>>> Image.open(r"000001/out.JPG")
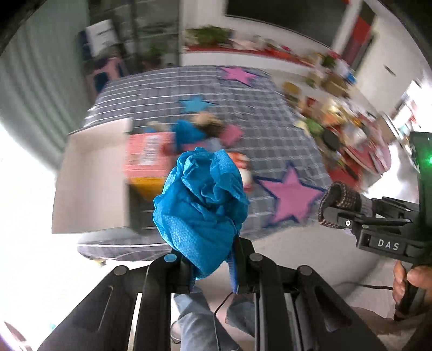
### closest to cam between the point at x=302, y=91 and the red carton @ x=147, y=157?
red carton @ x=147, y=157

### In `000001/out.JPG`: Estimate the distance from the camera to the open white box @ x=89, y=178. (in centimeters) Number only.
37.4

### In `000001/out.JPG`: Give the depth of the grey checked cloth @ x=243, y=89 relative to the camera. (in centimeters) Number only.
61.5

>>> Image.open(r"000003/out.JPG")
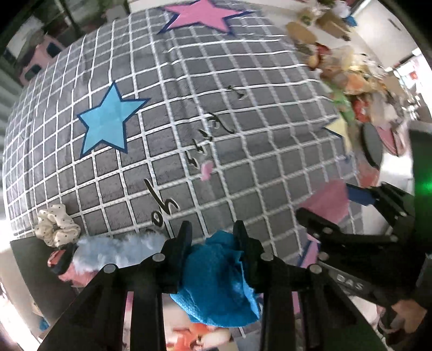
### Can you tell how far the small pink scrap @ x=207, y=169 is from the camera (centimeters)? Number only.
21.1

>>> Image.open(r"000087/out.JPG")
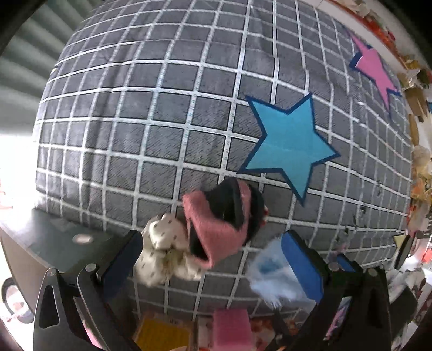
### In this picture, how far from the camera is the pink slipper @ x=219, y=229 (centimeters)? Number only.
11.9

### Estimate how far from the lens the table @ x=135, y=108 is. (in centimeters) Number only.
15.7

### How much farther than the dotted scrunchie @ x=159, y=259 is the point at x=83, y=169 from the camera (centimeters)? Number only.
3.2

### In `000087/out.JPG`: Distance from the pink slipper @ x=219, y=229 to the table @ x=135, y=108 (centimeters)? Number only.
15.3

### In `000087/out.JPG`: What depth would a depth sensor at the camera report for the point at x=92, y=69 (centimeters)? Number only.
14.5

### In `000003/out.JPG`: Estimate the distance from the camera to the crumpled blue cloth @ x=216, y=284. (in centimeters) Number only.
7.6

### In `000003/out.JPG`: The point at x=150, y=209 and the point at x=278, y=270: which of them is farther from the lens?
point at x=150, y=209

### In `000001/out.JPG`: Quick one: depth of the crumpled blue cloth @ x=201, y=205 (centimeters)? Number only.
8.6

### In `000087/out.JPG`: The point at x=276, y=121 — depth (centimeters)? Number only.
16.3

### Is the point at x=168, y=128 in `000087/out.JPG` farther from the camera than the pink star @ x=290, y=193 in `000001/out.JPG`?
No

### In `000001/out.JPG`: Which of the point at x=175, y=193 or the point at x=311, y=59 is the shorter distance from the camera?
point at x=175, y=193

